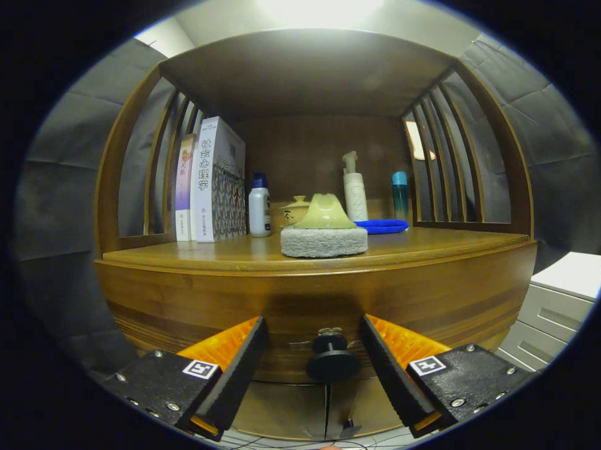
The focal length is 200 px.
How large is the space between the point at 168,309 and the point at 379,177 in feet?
1.793

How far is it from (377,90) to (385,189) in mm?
299

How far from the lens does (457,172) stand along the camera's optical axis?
283 mm

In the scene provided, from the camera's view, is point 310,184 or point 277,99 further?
point 310,184

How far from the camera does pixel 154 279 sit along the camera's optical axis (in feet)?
0.485

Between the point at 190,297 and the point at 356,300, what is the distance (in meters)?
0.137

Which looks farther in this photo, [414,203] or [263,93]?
[414,203]

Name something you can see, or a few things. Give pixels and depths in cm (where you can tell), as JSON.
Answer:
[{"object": "scrubbing sponge", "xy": [323, 239]}, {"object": "tall white pump bottle", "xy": [355, 188], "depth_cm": 42.5}, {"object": "drawer", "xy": [279, 307], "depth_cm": 14.2}, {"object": "small white plastic bottle", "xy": [258, 207], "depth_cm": 38.7}, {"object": "white cabinet", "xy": [561, 300]}, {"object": "flat blue cloth", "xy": [383, 225], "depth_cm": 33.7}]

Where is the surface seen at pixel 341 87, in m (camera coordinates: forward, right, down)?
(0.345, 0.084, -0.347)

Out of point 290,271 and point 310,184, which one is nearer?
point 290,271

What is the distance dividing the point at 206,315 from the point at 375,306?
140 millimetres

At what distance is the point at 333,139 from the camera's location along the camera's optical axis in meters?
0.506

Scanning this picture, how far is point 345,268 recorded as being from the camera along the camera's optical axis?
0.466ft

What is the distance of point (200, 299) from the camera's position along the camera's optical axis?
0.145 metres

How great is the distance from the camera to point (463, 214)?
0.933 feet

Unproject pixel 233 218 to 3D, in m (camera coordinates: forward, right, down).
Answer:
(0.399, -0.135, -0.016)

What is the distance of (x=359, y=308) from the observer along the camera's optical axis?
0.139 m

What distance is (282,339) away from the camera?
0.464 ft
